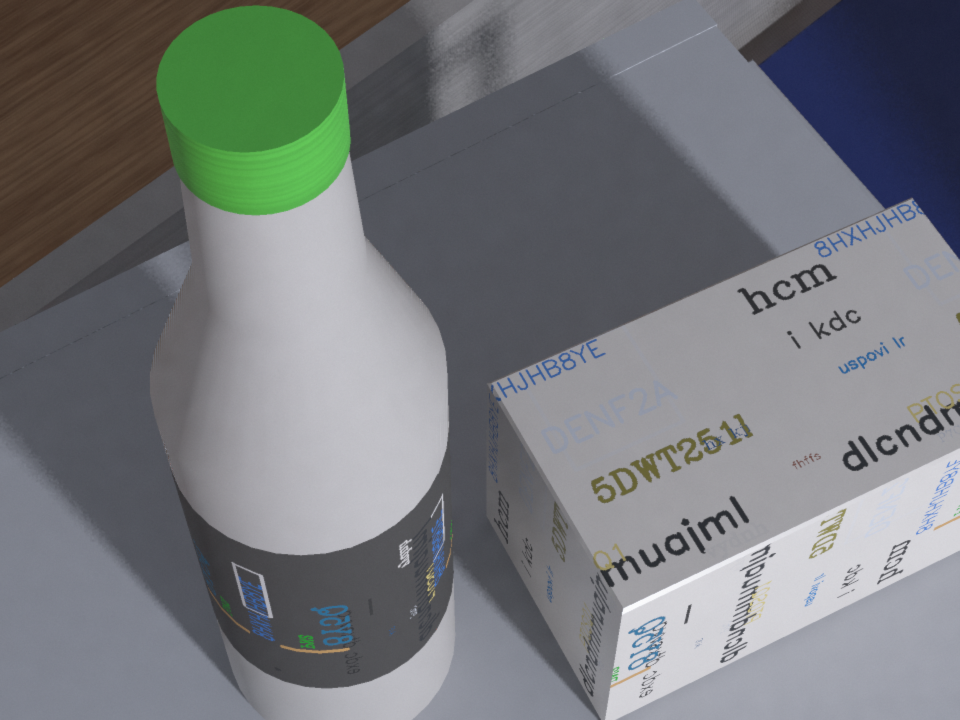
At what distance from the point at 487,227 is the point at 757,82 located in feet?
0.333

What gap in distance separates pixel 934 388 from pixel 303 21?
210mm

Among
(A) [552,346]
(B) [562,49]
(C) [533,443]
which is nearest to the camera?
(C) [533,443]

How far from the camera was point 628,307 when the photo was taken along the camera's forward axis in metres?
0.554

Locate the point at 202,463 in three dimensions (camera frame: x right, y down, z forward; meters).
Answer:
(-0.054, 0.020, 0.368)

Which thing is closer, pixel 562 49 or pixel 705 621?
pixel 705 621

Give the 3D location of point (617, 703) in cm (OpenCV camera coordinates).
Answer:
(3.5, 8.7, 47.8)

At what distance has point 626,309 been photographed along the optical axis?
0.553 meters

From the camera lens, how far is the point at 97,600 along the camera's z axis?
0.506m

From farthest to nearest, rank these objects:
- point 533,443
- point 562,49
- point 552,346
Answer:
point 562,49 → point 552,346 → point 533,443

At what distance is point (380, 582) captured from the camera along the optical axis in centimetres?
40.8

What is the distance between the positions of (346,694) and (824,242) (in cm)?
16.3

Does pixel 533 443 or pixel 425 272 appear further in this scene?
pixel 425 272

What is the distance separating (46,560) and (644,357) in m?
0.175

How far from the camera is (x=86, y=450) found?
1.738 feet

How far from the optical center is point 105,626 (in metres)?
0.503

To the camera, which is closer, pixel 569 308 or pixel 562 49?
pixel 569 308

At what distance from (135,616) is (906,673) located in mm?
204

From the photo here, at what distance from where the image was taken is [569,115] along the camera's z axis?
1.936ft

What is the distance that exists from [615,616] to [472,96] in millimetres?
539

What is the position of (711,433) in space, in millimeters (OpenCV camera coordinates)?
(55, 17, 448)

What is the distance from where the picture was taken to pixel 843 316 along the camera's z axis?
0.465 metres

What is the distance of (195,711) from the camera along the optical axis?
1.609 feet
